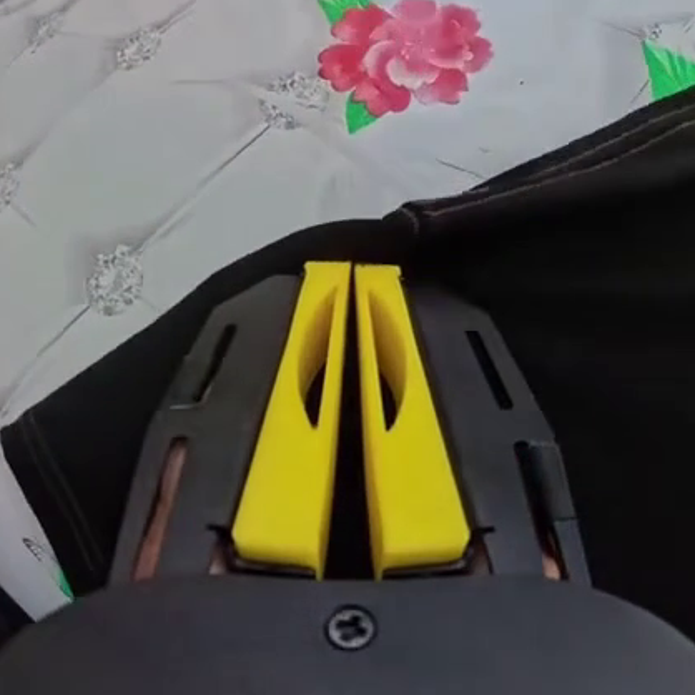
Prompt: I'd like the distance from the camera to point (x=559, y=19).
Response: Approx. 16.4cm

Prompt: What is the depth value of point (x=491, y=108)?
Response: Approx. 16.5cm

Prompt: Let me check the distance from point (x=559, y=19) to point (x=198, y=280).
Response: Approx. 19.9cm

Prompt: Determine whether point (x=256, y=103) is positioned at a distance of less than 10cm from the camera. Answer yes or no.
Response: No

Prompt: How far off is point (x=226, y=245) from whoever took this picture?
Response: Approx. 17.8cm

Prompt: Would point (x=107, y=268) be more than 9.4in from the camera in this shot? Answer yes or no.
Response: No

